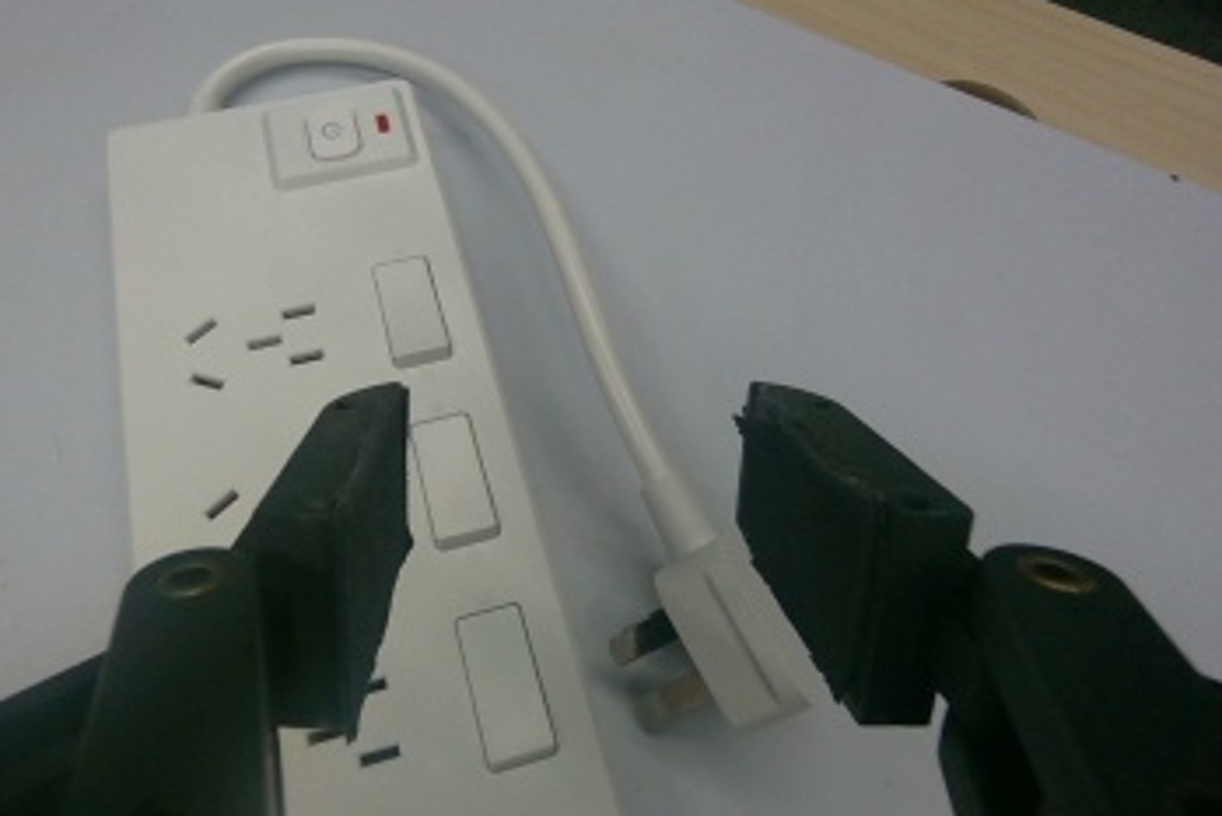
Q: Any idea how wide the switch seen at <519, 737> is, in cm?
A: 1.3 centimeters
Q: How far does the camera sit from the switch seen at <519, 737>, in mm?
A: 144 millimeters
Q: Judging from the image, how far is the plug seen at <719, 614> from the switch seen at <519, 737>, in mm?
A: 45 millimeters
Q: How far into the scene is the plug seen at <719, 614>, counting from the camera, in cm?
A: 14.7 centimeters
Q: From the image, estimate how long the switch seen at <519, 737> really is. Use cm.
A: 2.8 centimeters
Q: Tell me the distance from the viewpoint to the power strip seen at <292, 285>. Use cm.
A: 18.6 centimeters
